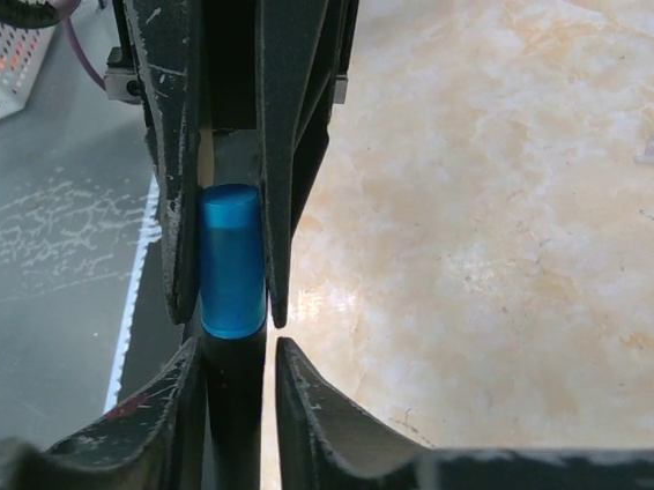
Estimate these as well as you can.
From the fingertips, the distance to the blue cap located at column 233, row 288 comes to 1.6 inches.
